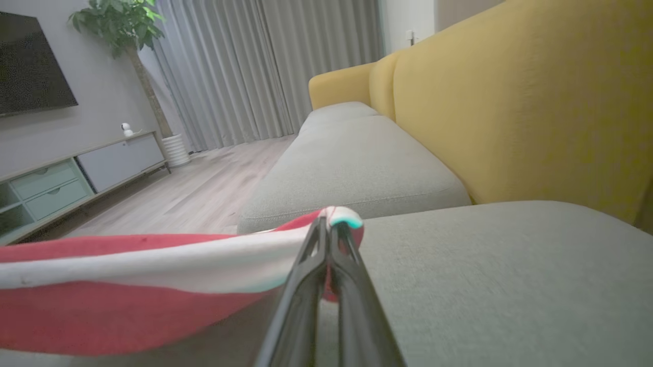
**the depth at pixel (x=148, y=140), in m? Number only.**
2.57

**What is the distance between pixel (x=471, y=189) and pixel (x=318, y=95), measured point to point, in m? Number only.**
2.44

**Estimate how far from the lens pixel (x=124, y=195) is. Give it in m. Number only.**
2.40

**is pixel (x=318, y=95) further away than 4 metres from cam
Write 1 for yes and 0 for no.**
0

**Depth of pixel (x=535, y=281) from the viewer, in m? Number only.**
0.23

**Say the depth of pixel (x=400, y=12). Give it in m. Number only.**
2.14

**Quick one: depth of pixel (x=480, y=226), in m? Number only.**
0.34

